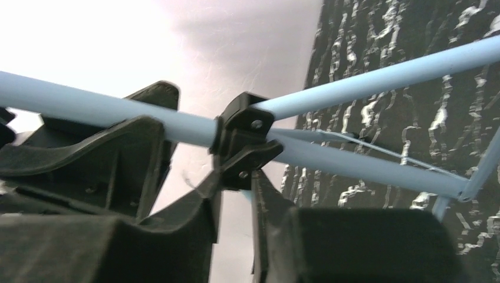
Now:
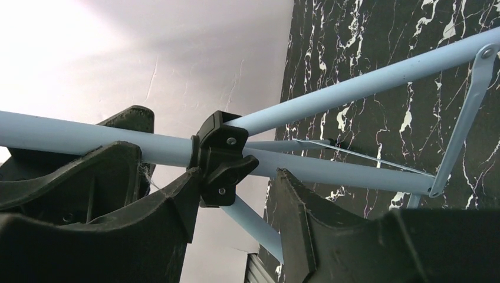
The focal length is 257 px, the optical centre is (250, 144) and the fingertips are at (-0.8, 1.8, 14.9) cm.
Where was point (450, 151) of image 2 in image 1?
[491, 154]
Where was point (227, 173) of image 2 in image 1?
[251, 156]
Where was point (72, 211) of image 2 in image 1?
[95, 183]
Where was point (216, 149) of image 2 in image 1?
[241, 131]
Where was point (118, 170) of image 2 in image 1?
[141, 145]
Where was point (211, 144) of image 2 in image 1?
[236, 126]
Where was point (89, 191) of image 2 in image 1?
[112, 164]
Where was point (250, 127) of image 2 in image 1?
[277, 111]
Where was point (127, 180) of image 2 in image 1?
[149, 155]
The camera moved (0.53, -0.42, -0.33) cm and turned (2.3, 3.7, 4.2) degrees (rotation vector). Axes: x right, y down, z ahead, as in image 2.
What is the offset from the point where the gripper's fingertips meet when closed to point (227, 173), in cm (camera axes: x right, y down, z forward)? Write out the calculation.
In image 1: (251, 156)
Lens distortion: small
With the camera's turn undone = (251, 156) rotated by (-2.3, -3.7, -4.2) degrees = (236, 167)
Shift in x = 236 - 227 = 9 px, too small to triangulate
Depth: about 14.5 cm
Right of the camera = (x - centre x) * depth / focal length = (227 - 250) * 14.5 / 257 = -1.3 cm
Down from the camera = (y - centre y) * depth / focal length = (173 - 144) * 14.5 / 257 = 1.6 cm
From the fingertips = (right, down, depth) - fingertips = (-1.3, 1.6, 14.5) - (-0.8, 1.8, 14.9) = (-0.5, -0.2, -0.4) cm
If I closed now, would that point be between the fingertips? yes
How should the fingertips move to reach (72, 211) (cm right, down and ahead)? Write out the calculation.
In image 1: (95, 183)
Lens distortion: small
With the camera's turn undone = (95, 183) rotated by (-2.3, -3.7, -4.2) degrees = (74, 208)
Shift in y = 208 - 211 = -3 px, too small to triangulate
Depth: about 16.6 cm
Right of the camera: about -11.7 cm
Down from the camera: about 4.5 cm
From the fingertips = (right, down, depth) - fingertips = (-11.7, 4.5, 16.6) - (-0.8, 1.8, 14.9) = (-10.9, 2.7, 1.7) cm
If I closed now, would that point be between the fingertips? no
